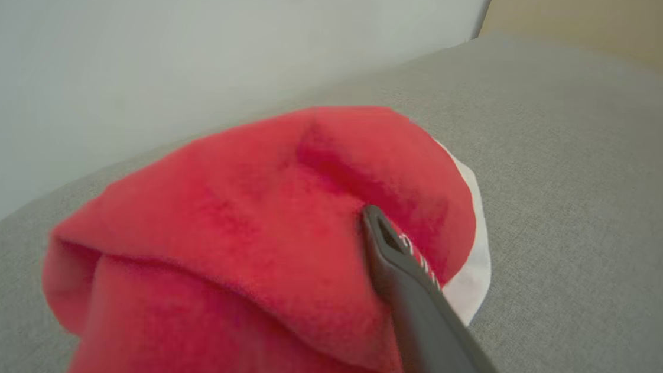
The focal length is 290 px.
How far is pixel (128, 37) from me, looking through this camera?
~12.3 inches
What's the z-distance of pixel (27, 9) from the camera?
~9.4 inches
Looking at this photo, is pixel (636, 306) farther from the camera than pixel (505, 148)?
no
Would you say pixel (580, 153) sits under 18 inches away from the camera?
yes
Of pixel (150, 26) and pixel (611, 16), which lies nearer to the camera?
pixel (150, 26)
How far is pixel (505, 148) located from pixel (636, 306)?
~7.0 inches
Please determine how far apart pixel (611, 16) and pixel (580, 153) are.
~21.1 inches
